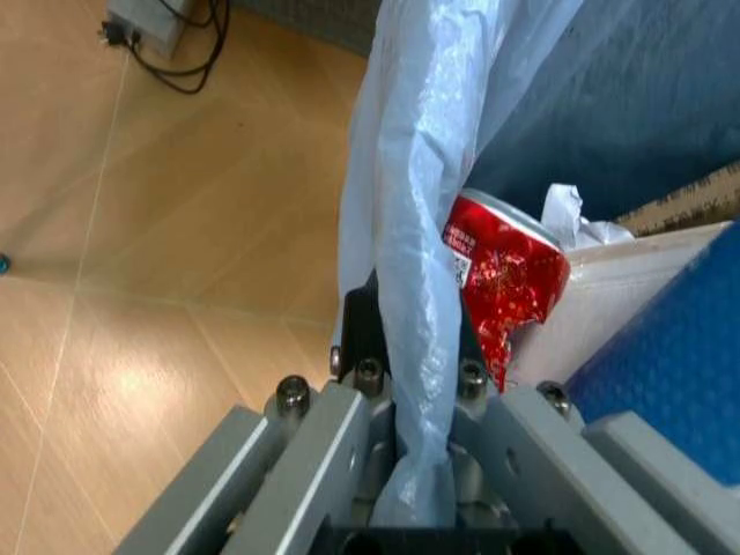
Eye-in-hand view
From where this photo was taken, how far away is the spot at (360, 27)? roughly 98.8 cm
How far is the spot at (201, 406) located from the spot at (149, 254)? roughly 25.9 cm
Does the gap between the lens and the spot at (289, 355) exceed 41 cm? True or false? true
Which object, the spot at (343, 23) or the spot at (201, 406), has more distance to the camera? the spot at (343, 23)
Tell which is farther away: the spot at (149, 254) or the spot at (239, 134). the spot at (239, 134)
In the actual world, the spot at (289, 355) is how far from the spot at (211, 296)? roughly 19.1 cm
